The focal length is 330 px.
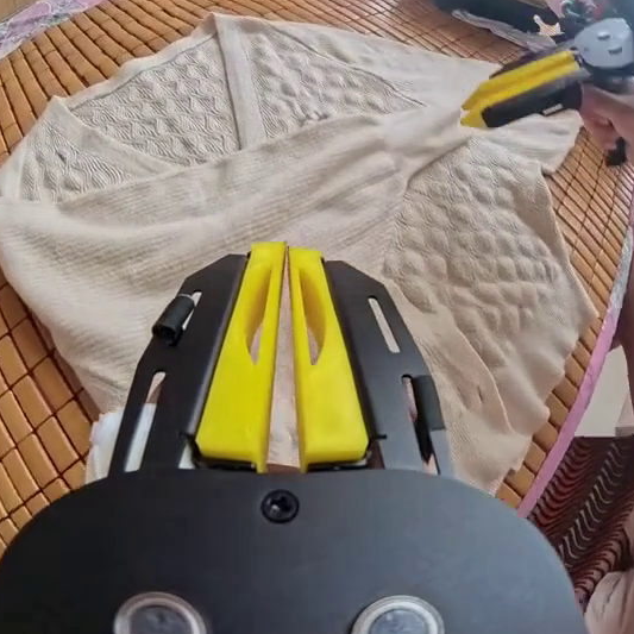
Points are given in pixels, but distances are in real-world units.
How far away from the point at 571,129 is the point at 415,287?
0.454 meters

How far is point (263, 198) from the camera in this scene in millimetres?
281

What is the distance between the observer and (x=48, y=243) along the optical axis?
22.8 centimetres

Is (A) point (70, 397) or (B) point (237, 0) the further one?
(B) point (237, 0)

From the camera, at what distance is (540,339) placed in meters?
0.295

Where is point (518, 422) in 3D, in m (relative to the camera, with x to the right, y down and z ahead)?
(0.180, 0.103, 0.273)

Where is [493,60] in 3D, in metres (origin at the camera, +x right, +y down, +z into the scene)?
(0.328, -0.431, 0.429)

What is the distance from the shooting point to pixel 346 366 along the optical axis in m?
0.083

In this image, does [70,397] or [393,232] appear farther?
[393,232]

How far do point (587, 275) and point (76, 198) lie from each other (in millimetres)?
571

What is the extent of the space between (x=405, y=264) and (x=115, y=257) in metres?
0.248

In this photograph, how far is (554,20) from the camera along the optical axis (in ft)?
1.367

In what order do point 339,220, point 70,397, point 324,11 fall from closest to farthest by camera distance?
point 70,397
point 339,220
point 324,11

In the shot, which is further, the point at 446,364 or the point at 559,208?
the point at 559,208

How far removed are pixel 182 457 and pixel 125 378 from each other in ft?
0.647

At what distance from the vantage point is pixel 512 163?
0.329m

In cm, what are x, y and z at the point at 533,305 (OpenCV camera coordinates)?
(21.7, -0.2, 30.1)

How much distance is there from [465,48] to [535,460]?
0.615 m

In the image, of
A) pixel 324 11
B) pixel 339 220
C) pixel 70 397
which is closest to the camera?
pixel 70 397

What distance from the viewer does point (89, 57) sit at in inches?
11.28

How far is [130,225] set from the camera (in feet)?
0.826

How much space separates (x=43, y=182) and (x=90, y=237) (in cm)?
9.4

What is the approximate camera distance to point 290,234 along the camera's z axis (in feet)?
0.905
